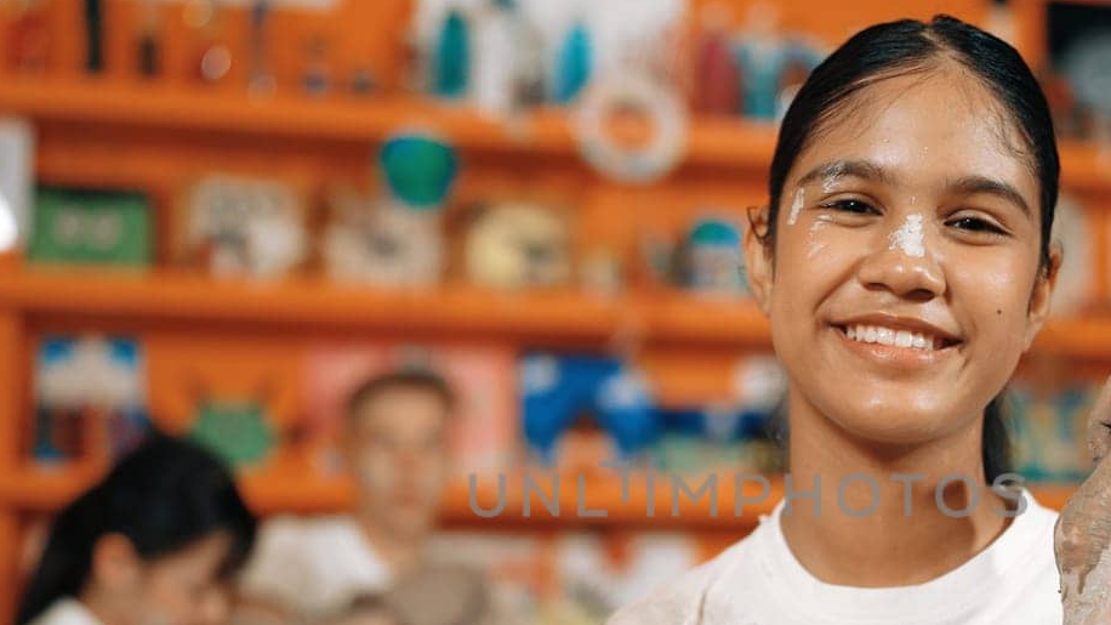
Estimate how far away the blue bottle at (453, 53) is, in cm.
321.9
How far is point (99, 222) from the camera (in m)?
3.166
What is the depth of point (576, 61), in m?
3.291
